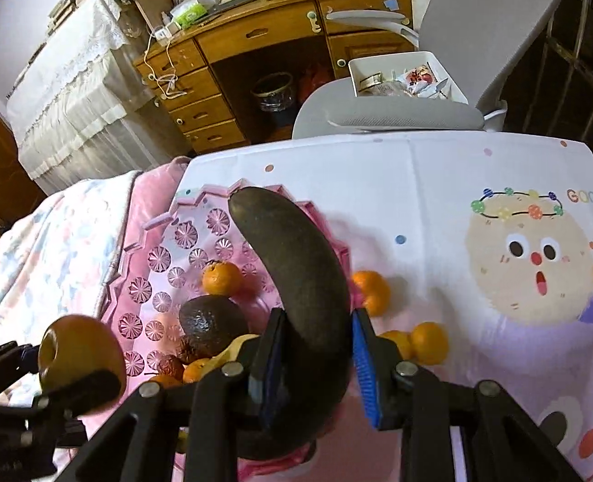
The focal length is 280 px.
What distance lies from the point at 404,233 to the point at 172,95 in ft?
4.13

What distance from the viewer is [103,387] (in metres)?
0.11

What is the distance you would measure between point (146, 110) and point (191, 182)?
3.633 feet

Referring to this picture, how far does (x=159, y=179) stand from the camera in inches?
25.13

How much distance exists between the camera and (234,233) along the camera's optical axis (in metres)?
0.29

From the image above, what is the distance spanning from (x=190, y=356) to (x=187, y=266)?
0.10 metres

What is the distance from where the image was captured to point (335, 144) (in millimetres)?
356

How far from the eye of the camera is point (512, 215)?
23.8 cm

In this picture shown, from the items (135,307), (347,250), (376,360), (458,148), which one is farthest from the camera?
(458,148)

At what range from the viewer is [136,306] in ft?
0.90

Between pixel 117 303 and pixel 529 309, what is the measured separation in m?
0.43

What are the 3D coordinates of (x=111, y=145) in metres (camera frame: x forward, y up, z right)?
(1.233, 0.519, -1.030)

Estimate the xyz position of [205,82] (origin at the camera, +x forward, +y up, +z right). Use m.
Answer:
(1.035, 0.685, -0.407)

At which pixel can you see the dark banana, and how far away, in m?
(292, 275), 0.120 m

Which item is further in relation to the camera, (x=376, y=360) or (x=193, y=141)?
(x=193, y=141)

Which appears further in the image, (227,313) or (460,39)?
(460,39)

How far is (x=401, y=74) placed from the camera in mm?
661

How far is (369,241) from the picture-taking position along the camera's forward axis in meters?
0.28
